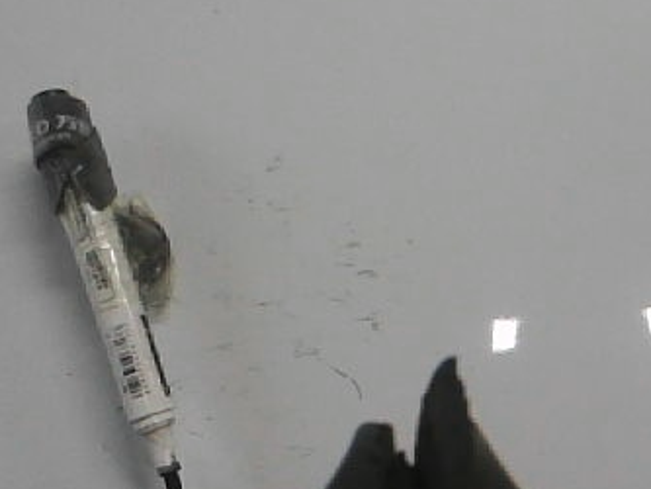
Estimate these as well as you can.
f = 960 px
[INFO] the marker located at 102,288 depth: 31.9 centimetres.
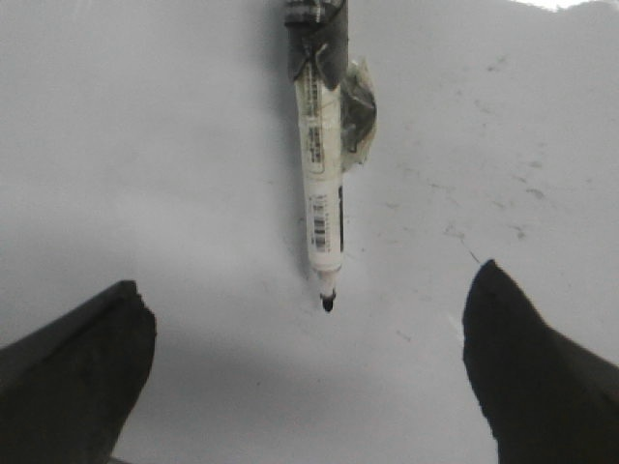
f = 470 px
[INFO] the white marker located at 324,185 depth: 17.7 centimetres.
